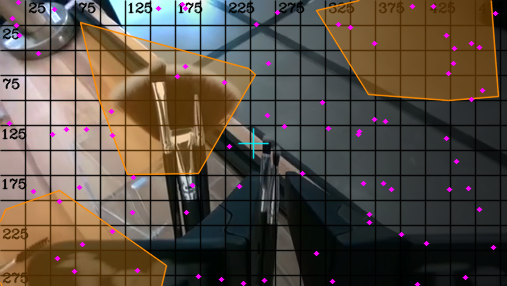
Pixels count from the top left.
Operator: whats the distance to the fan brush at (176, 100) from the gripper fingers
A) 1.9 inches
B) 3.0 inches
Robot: B) 3.0 inches
